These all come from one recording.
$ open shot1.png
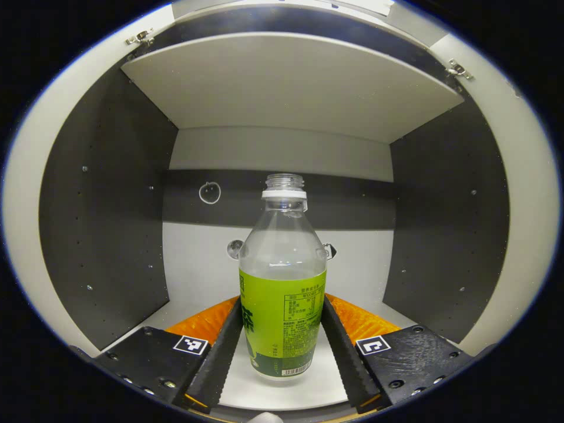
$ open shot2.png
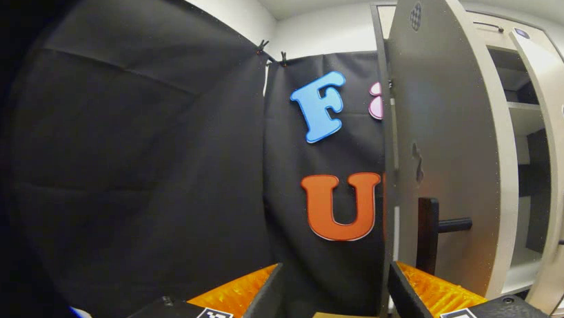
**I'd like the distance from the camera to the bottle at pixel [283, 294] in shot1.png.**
Around 9.8 cm.

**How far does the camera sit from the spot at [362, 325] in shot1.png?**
Around 8.5 cm.

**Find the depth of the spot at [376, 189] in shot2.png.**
Around 79.4 cm.

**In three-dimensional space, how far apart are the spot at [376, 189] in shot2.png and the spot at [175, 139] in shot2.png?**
Around 74.7 cm.

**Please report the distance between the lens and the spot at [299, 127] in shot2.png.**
Around 98.3 cm.

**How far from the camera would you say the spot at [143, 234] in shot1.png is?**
Around 24.0 cm.

